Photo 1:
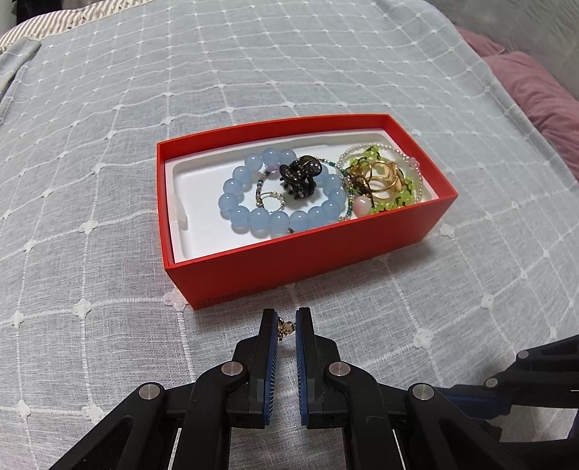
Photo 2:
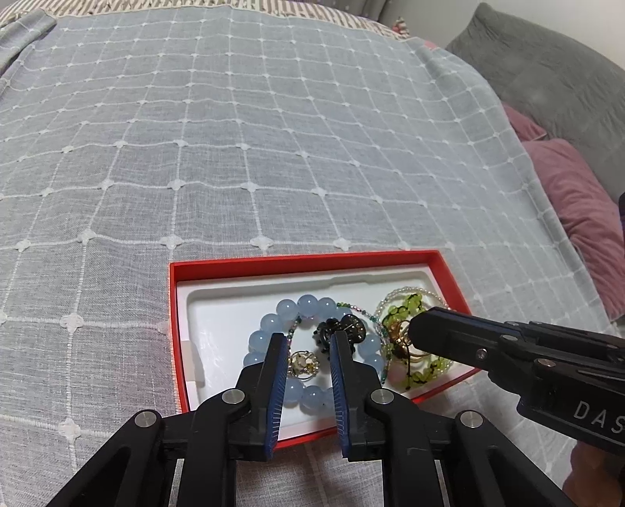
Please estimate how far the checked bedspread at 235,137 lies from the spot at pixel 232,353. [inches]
approximately 10.7 inches

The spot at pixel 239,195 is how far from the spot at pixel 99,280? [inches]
approximately 5.7 inches

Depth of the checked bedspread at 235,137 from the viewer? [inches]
approximately 12.3 inches

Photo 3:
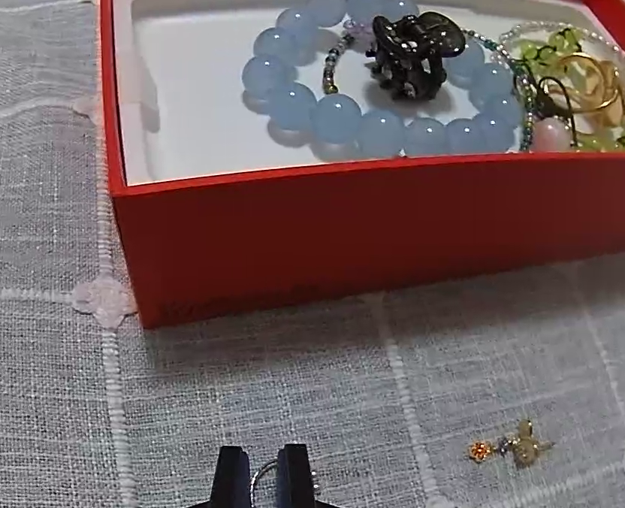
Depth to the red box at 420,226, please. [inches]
approximately 4.9 inches

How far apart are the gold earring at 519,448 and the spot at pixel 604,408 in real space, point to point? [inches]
approximately 1.4 inches

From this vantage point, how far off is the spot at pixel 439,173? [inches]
approximately 4.2 inches

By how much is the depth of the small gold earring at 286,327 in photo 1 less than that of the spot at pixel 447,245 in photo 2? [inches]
7.2 inches

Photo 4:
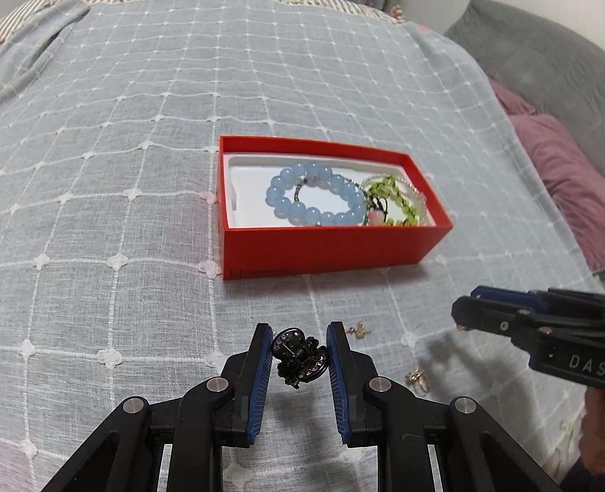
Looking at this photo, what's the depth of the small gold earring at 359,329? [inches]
approximately 7.6 inches

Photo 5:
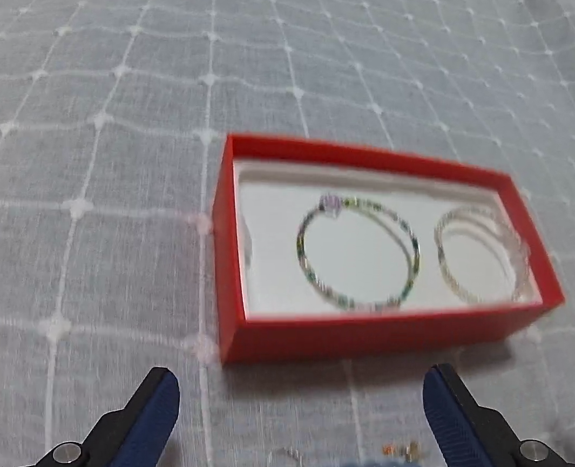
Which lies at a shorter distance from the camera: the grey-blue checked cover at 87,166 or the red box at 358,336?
the red box

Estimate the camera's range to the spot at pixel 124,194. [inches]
approximately 8.3 inches

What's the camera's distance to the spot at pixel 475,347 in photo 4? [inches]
approximately 8.1 inches

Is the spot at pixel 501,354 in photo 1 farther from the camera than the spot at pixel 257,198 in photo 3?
yes

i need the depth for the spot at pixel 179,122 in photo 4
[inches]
approximately 11.1 inches

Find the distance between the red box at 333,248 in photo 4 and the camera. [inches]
approximately 7.5 inches

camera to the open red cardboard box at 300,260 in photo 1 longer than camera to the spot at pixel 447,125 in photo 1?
no

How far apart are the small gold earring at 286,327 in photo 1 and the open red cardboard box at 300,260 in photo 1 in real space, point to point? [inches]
approximately 1.5 inches

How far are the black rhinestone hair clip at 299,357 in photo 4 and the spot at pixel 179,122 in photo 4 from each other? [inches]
approximately 11.9 inches

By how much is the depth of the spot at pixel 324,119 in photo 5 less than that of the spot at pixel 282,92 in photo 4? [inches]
3.7 inches

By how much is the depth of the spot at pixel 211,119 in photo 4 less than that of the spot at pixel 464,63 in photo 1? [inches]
4.0 inches

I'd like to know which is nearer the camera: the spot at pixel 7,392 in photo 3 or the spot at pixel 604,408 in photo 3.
the spot at pixel 7,392 in photo 3

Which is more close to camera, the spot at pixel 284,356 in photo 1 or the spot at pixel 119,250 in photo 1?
the spot at pixel 284,356 in photo 1

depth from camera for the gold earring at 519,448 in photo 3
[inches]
approximately 5.2 inches

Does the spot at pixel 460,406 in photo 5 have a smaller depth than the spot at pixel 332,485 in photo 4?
yes

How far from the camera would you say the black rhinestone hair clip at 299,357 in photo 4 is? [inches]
approximately 4.5 inches

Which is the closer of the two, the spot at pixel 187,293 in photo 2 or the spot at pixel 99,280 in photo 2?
the spot at pixel 187,293 in photo 2

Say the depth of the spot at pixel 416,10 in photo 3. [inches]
approximately 5.9 inches

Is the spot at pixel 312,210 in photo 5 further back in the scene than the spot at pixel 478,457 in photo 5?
yes

